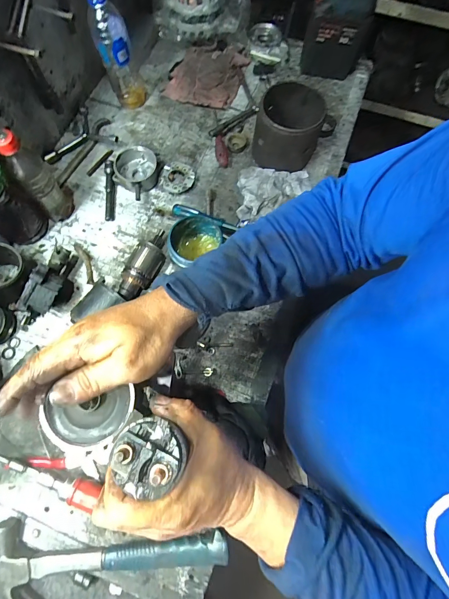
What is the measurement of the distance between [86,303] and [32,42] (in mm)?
481

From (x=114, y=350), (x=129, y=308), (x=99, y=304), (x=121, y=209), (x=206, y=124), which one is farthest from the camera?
(x=206, y=124)

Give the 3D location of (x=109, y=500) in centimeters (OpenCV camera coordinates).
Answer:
(-8.4, 14.6, 23.2)

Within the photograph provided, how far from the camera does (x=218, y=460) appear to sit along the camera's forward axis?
265 millimetres

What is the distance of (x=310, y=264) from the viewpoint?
0.352 meters

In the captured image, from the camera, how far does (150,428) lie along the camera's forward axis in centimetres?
23.0

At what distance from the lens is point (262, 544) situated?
0.945ft

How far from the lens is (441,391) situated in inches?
8.98

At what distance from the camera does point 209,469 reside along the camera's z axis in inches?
10.15

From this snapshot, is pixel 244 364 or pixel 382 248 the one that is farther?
pixel 244 364

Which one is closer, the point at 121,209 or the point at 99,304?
the point at 99,304

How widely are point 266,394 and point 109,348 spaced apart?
1.159 feet

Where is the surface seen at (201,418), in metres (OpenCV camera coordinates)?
(-0.020, 0.100, 0.269)

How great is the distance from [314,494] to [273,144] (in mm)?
547

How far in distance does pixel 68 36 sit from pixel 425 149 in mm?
653

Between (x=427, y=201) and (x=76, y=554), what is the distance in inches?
24.26

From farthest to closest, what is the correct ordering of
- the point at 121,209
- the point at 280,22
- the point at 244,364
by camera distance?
the point at 280,22 > the point at 121,209 > the point at 244,364

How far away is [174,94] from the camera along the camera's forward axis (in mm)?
712

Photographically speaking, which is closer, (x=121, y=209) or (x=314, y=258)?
(x=314, y=258)

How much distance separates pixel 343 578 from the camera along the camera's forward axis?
27.4 centimetres

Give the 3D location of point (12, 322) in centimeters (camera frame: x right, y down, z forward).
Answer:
(-38.4, 4.2, 56.2)

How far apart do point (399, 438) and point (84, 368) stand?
247 millimetres

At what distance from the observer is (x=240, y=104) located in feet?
2.360
